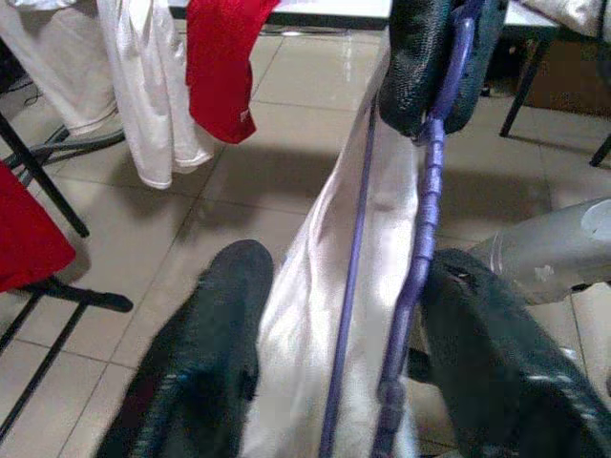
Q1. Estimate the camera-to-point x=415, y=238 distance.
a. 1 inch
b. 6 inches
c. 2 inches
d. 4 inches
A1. d

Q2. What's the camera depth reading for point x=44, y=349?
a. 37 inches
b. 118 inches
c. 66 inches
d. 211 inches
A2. a

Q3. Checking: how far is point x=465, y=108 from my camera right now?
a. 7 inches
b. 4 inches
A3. b

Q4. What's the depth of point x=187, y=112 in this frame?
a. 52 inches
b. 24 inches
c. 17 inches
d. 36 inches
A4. b

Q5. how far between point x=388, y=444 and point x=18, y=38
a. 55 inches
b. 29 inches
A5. b

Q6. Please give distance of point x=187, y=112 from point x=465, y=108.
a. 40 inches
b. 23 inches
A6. b

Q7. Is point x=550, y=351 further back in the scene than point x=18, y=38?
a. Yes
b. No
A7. b

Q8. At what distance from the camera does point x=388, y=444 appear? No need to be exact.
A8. 3 inches

